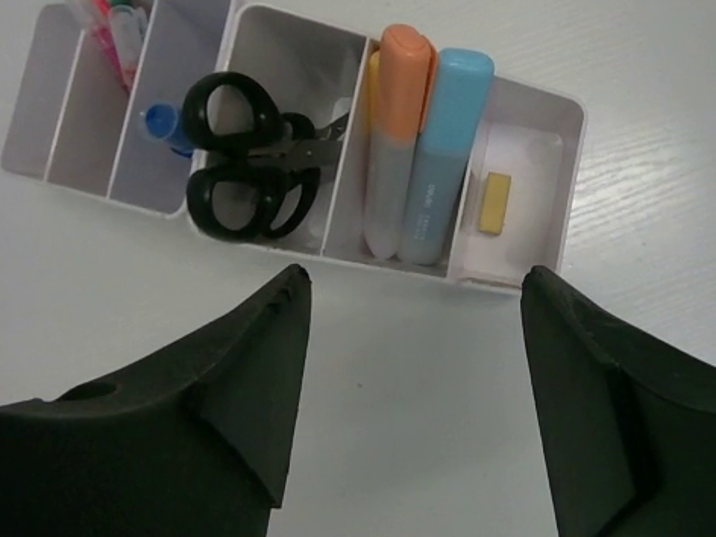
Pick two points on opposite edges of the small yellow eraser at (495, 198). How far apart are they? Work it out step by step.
True span ≈ 3.4 cm
Opposite edges: (488, 234), (500, 173)
Span in the image = √((500 − 488)² + (234 − 173)²) = 62 px
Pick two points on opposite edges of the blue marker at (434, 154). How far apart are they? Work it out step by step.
True span ≈ 2.3 cm
Opposite edges: (416, 150), (468, 163)
Span in the image = √((468 − 416)² + (163 − 150)²) = 54 px
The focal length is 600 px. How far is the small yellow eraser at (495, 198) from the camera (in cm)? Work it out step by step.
Distance = focal length × true span ÷ span in the image = 600 × 3.4 ÷ 62 = 32.9 cm
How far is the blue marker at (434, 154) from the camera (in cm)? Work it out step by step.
Distance = focal length × true span ÷ span in the image = 600 × 2.3 ÷ 54 = 25.6 cm
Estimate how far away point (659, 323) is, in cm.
32.7
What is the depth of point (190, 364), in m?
0.085
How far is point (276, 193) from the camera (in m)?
0.249
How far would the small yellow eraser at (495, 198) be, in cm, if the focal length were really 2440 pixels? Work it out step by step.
Distance = focal length × true span ÷ span in the image = 2440 × 3.4 ÷ 62 = 133.8 cm
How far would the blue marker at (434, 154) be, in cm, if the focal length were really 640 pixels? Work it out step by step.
Distance = focal length × true span ÷ span in the image = 640 × 2.3 ÷ 54 = 27.3 cm
